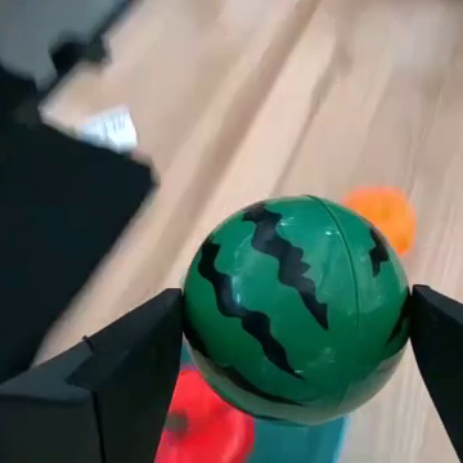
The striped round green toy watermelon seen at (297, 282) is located 2 cm from the end effector's fingertips.
